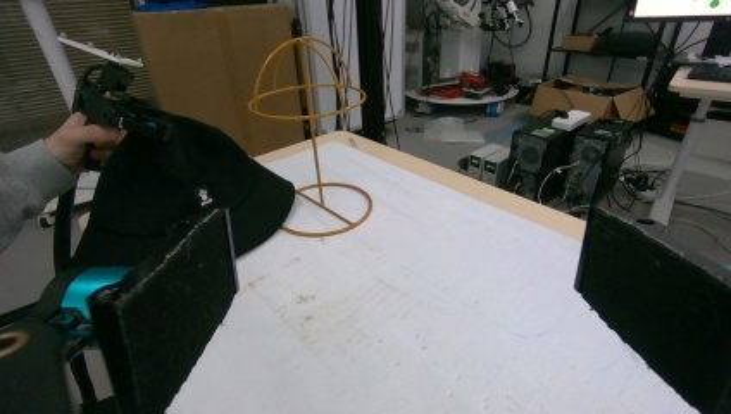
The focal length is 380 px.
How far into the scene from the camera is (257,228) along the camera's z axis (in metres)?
0.541

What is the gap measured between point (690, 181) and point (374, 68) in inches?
70.24

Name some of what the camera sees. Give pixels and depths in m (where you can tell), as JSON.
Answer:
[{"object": "wire stand", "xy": [314, 144]}, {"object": "hat", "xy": [181, 181], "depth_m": 0.534}]

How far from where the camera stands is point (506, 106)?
3.273m

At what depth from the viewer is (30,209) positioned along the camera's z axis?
480mm

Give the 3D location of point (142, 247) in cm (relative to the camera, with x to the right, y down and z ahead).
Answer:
(-30.5, 5.7, 51.0)

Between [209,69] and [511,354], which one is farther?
[209,69]

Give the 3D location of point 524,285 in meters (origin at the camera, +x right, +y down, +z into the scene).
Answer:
(0.187, 0.093, 0.437)

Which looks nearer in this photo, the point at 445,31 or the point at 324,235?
the point at 324,235

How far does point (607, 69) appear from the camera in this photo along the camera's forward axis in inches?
119.02

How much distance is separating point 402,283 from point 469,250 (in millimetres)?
110

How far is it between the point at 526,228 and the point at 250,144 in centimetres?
192.2

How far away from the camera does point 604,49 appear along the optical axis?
2.781m

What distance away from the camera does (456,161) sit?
2.349 metres

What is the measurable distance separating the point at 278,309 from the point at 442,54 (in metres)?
3.351

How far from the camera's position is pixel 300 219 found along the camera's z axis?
1.910ft

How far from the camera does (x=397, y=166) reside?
2.432ft

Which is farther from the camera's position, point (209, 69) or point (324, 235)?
point (209, 69)
